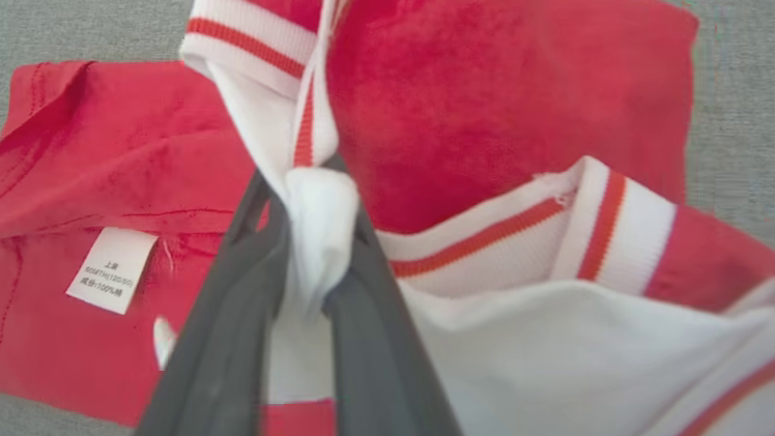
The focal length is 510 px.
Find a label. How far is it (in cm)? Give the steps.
Pixel: (107, 278)
Endpoints: (95, 305), (126, 229)
Size in the image = √((126 − 95)² + (305 − 229)²) = 82 px
Actual size ≈ 3.3 cm
Depth = focal length × actual size / size in the image = 510 × 3.3 / 82 = 20.5 cm
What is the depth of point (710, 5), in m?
0.19
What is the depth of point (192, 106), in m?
0.22
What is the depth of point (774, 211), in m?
0.17
